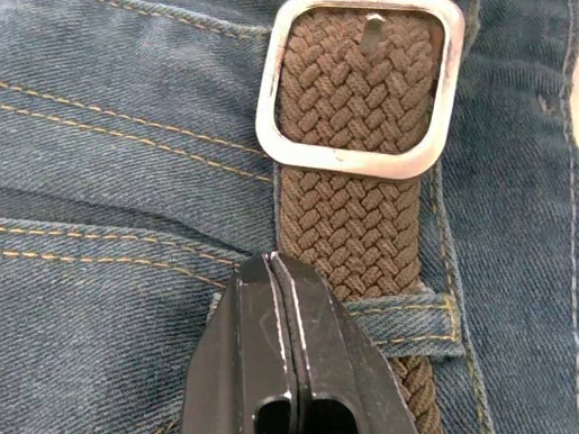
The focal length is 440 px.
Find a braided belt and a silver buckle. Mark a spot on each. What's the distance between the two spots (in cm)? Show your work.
Braided belt: pixel (351, 78), depth: about 9.5 cm
Silver buckle: pixel (406, 165), depth: about 9.1 cm
Offset across the image: about 2.2 cm
Depth offset = 9.5 - 9.1 = 0.4 cm
Straight-line distance = sqrt(offset across the image^2 + depth offset^2) = sqrt(2.2^2 + 0.4^2) = 2.2 cm
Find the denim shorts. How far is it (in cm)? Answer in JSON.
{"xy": [75, 177], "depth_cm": 10.1}
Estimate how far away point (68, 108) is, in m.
0.106
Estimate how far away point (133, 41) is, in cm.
11.3
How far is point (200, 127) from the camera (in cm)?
10.5
